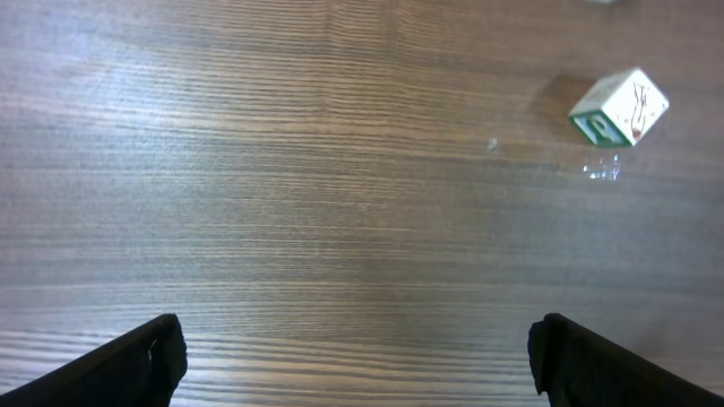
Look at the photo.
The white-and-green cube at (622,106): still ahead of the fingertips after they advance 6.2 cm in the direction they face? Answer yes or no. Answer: Yes.
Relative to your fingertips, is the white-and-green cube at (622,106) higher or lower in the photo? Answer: Higher.
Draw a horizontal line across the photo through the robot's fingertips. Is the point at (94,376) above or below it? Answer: Below.
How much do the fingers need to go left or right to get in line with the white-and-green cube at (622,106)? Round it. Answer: Right by 14 cm.
